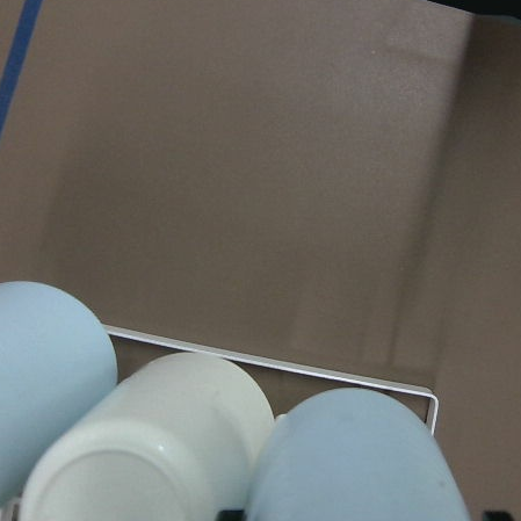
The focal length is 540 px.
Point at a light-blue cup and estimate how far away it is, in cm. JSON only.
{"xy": [351, 456], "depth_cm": 15.3}
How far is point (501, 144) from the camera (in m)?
0.314
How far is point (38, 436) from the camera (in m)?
0.176
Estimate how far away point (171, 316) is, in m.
0.314
